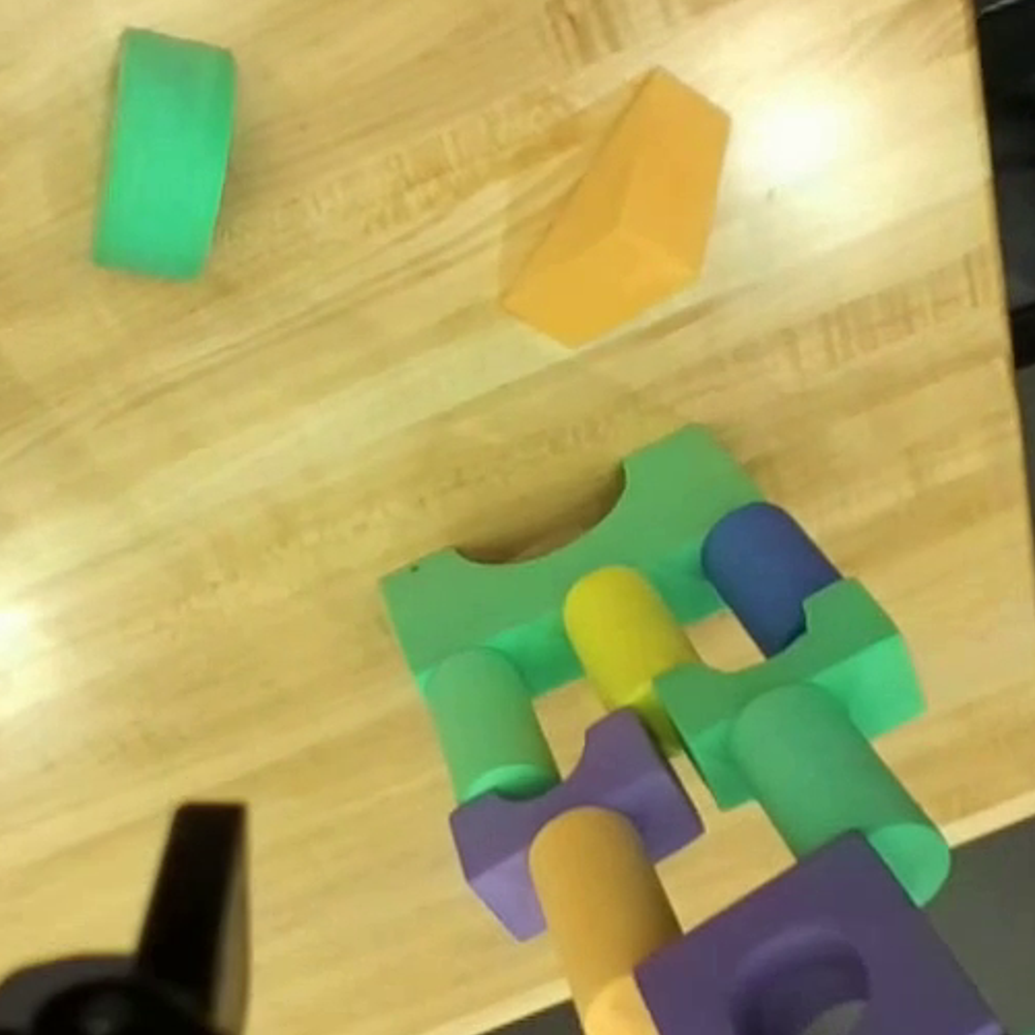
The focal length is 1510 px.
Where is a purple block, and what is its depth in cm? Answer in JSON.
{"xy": [823, 941], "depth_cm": 39.4}
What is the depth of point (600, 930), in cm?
45.2
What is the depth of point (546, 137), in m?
0.561
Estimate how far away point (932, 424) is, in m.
0.661
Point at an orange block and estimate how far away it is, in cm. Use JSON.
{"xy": [620, 255], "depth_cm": 54.0}
